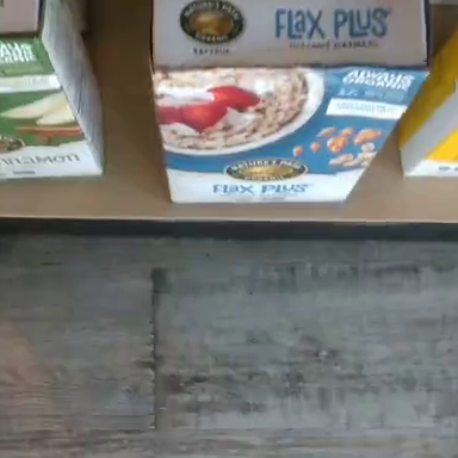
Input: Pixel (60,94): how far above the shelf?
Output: Pixel (60,94) is 5.7 inches above the shelf.
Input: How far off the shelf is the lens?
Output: The lens's height over the shelf is 20.1 inches.
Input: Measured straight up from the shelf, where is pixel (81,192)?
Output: Measured up from the shelf, pixel (81,192) is at 0.0 inches.
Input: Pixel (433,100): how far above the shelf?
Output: Relative to the shelf, the height of pixel (433,100) is 3.1 inches.
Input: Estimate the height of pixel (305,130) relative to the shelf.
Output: Pixel (305,130) is 5.4 inches above the shelf.
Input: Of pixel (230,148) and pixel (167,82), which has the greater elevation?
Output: Of pixel (230,148) and pixel (167,82), pixel (167,82) is higher.
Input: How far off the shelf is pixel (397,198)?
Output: Relative to the shelf, the height of pixel (397,198) is 0.0 inches.
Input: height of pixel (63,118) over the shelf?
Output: Pixel (63,118) is 4.5 inches above the shelf.
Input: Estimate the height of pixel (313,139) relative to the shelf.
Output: Pixel (313,139) is 5.0 inches above the shelf.
